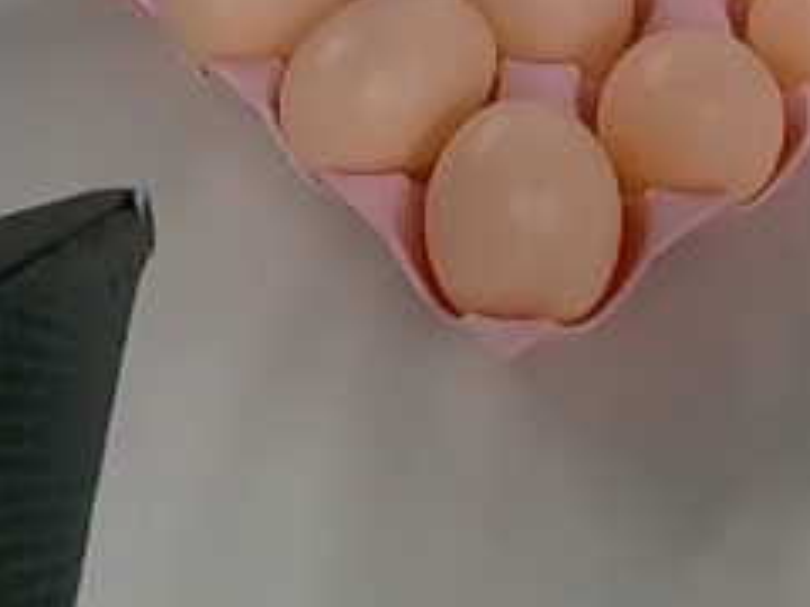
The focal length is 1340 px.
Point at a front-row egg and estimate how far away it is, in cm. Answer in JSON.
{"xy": [396, 72], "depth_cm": 27.9}
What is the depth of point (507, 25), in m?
0.301
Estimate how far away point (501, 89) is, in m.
0.291
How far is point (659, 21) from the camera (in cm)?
30.9
